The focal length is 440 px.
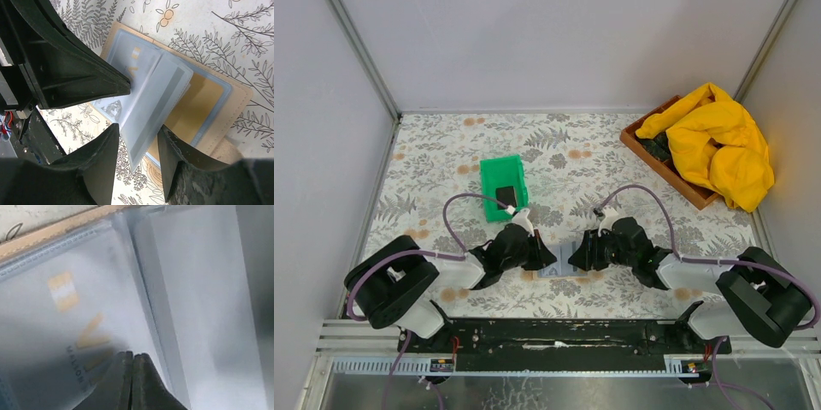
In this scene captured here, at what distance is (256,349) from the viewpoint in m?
0.166

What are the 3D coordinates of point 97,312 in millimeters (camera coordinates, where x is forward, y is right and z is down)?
(144, -13, 1)

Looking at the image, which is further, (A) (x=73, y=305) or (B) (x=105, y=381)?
(A) (x=73, y=305)

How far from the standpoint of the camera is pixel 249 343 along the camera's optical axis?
0.165 metres

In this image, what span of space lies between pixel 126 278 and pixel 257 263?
0.047 meters

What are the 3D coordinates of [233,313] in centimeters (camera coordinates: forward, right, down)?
(16.1, 3.5, 0.2)

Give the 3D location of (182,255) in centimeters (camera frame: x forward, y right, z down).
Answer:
(15.3, 1.6, -1.8)

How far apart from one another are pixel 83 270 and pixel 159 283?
0.095 ft

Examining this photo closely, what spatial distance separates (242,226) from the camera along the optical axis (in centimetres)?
15.3

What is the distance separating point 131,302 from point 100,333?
0.61 inches

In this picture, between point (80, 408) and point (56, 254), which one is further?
point (56, 254)

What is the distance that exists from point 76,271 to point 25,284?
0.017 metres

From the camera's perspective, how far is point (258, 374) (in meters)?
0.169

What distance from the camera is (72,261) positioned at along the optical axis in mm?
138

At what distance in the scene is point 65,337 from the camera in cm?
13.9

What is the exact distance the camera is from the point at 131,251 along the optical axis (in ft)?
0.493

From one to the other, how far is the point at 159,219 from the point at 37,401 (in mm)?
71

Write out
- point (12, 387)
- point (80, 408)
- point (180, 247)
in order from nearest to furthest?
point (80, 408)
point (12, 387)
point (180, 247)

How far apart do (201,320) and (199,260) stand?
2.2cm

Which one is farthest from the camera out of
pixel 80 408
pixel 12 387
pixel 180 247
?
pixel 180 247

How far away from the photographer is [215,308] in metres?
0.160

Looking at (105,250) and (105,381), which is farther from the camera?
(105,250)

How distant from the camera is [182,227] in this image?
0.151 m
